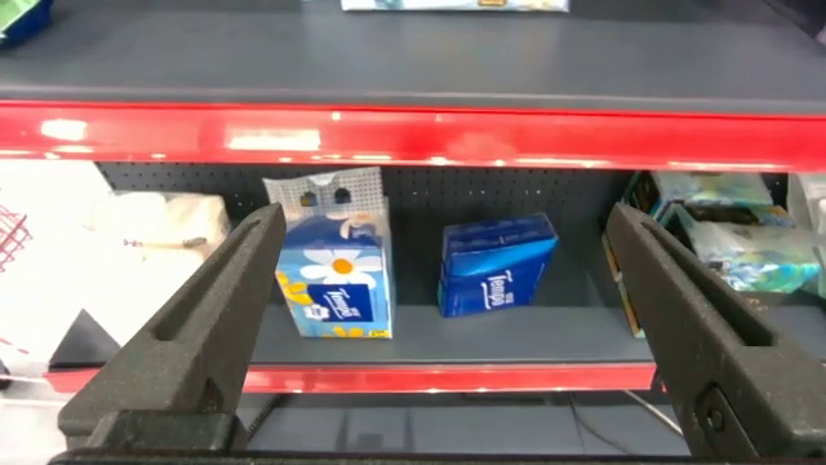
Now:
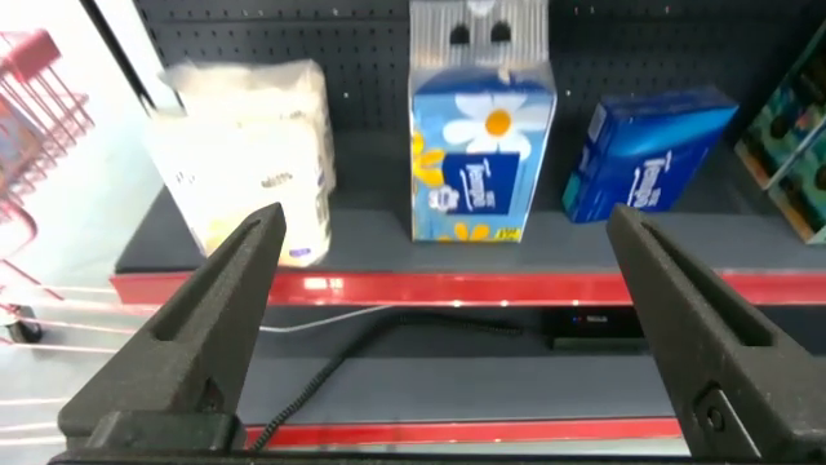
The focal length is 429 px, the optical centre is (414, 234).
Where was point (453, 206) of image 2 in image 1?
[326, 316]
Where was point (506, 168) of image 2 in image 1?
[360, 293]
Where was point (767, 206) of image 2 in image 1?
[615, 297]
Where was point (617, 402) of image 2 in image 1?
[517, 447]
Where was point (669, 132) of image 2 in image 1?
[500, 258]
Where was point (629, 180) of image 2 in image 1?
[479, 289]
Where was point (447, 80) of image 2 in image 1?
[299, 234]
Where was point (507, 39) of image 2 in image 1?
[349, 201]
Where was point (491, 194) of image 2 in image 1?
[354, 309]
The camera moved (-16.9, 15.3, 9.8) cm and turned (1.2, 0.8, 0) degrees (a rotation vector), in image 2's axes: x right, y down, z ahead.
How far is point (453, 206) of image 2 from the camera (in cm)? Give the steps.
In image 1: (326, 316)
Lens distortion: small
Corrected for the turn = (326, 316) rotated by (-1.2, -0.8, 0) degrees = (319, 326)
Disparity in x = 319 - 453 = -134 px
Pixels from centre = 319 - 414 = -95 px
Depth = (focal length * move right - pixels from centre * move ahead) / disparity = (429 * (-16.9) - (-95) * 9.8) / (-134) = (-7250.1 - (-931)) / (-134) = -6319.1 / (-134) = 47.2 cm
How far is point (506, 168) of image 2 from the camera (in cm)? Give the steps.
In image 1: (360, 293)
Lens distortion: small
Corrected for the turn = (360, 293) rotated by (-1.2, -0.8, 0) degrees = (354, 302)
Disparity in x = 354 - 506 = -152 px
Pixels from centre = 354 - 414 = -60 px
Depth = (focal length * move right - pixels from centre * move ahead) / disparity = (429 * (-16.9) - (-60) * 9.8) / (-152) = (-7250.1 - (-588)) / (-152) = -6662.1 / (-152) = 43.8 cm
